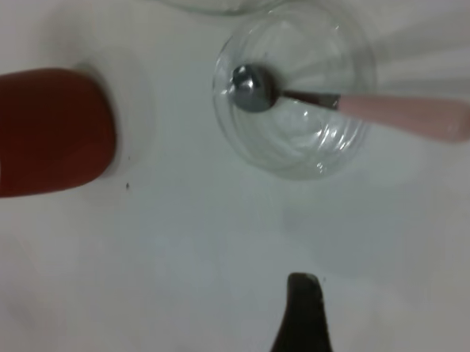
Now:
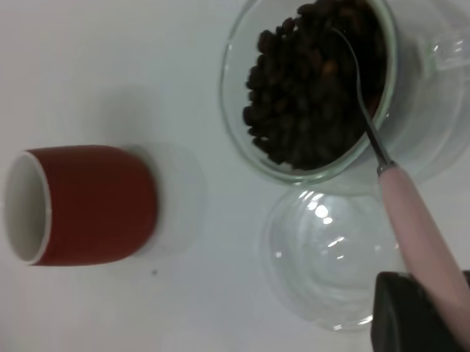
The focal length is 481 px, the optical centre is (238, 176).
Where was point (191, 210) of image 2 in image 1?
[147, 111]
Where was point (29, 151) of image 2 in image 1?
out of view
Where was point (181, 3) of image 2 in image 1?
out of view
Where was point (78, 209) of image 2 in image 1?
[21, 130]
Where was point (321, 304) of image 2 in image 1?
[290, 158]
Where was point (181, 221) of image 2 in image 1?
[141, 127]
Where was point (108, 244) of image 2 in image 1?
[69, 165]
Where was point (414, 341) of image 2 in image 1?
on the gripper
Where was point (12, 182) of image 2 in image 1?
out of view
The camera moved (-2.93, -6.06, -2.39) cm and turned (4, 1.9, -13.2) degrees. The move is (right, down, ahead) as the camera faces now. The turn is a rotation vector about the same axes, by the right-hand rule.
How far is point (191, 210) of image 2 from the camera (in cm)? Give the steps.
In image 1: (147, 111)
Lens distortion: small
Corrected for the turn = (147, 111) rotated by (-4, -1.9, 13.2) degrees = (145, 124)
Shift in y = 124 - 210 = -86 px
Pixels from centre = 124 - 176 = -52 px
Depth = (focal length * move down - pixels from centre * move ahead) / shift = (481 * (-6.06) - (-52) * (-2.39)) / (-86) = (-2914.86 - 124.28) / (-86) = -3039.14 / (-86) = 35.3 cm
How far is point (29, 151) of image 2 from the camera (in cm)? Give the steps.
In image 1: out of view, so can't triangulate
Depth by eye ≈ 33.3 cm
